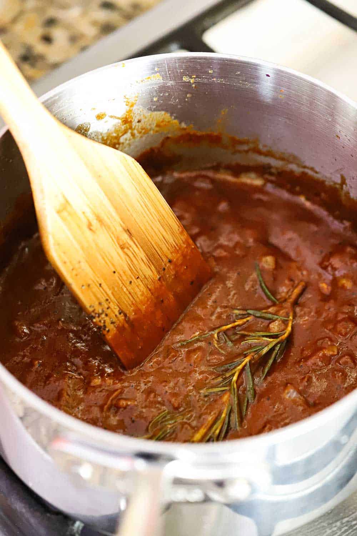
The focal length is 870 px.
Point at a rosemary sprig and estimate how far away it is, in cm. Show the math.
Location: (236, 367)
Edges: (162, 438), (299, 282)
Size in pixels = sqrt((299 - 162)^2 + (438 - 282)^2) = 208 px
Actual size: about 8.5 cm
Depth = focal length * actual size / size in pixels = 870 * 8.5 / 208 = 35.6 cm
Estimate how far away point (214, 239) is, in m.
0.418
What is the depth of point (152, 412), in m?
0.353
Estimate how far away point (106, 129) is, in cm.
40.4
